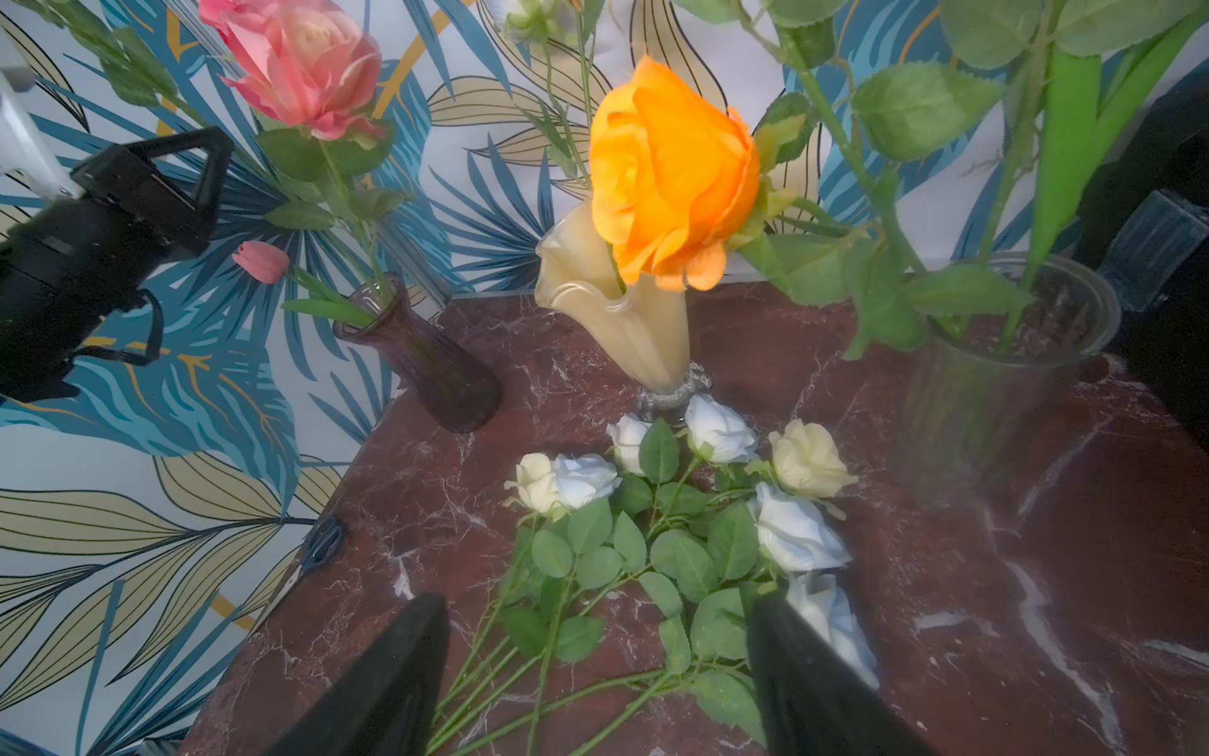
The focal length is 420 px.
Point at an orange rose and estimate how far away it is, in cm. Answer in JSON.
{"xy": [674, 155], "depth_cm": 12.8}
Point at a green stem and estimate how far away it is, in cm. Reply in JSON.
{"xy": [652, 691], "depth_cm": 35.4}
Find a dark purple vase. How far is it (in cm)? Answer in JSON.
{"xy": [455, 384], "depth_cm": 57.6}
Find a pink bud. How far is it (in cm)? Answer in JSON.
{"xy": [258, 256], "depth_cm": 43.9}
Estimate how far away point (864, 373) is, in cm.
44.4
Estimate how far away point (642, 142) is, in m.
0.130
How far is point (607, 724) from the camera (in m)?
0.363
